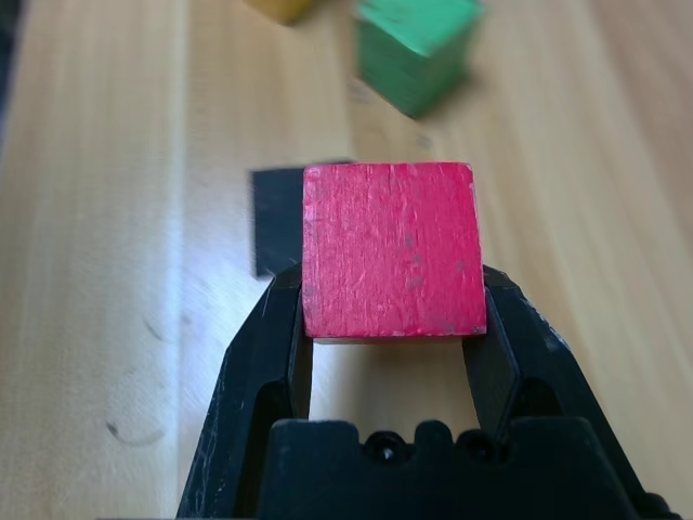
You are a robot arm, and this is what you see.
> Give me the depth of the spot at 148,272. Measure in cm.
17.9
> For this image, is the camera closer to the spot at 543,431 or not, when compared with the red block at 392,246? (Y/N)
Y
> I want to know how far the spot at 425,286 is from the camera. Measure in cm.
9.4
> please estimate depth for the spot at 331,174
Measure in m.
0.101
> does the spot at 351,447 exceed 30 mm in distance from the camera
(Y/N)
Y
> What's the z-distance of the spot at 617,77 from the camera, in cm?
20.8
